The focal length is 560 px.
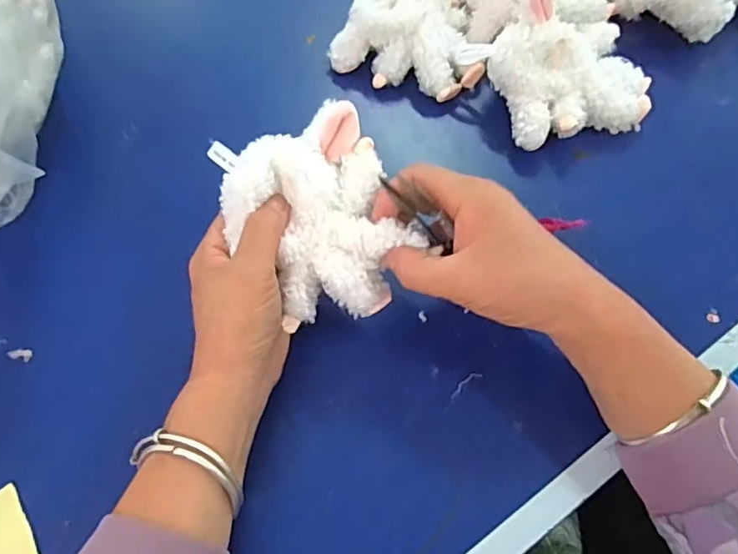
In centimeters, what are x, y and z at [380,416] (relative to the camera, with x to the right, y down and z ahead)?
(0.7, 9.0, 36.0)

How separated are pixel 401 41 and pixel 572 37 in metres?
0.136

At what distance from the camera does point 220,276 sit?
32.5cm

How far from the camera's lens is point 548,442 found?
34.8 cm

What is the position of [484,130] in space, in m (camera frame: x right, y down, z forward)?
(0.096, -0.123, 0.472)

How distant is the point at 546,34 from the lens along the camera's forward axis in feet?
1.437

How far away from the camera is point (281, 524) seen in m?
0.328

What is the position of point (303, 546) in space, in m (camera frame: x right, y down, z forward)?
(-0.039, 0.159, 0.327)

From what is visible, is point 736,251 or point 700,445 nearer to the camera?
point 700,445

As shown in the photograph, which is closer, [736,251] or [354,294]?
[354,294]

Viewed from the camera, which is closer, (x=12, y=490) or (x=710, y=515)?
(x=710, y=515)

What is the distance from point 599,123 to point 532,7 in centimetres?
10.4

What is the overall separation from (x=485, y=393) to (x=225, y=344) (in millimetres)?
170

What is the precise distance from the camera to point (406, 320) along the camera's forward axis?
38.9cm

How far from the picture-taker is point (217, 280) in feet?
1.068

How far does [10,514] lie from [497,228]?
33.9cm

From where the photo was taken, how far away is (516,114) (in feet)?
1.471

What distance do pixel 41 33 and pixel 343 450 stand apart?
0.389 metres

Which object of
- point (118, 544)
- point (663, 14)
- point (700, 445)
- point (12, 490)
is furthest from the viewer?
point (663, 14)

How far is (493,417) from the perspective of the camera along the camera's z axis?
36.0 cm

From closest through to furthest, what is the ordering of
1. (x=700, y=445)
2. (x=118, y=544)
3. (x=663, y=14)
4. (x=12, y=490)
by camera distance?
(x=118, y=544), (x=700, y=445), (x=12, y=490), (x=663, y=14)

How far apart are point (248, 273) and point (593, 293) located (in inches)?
7.57

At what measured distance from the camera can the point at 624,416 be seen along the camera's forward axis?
1.063 ft
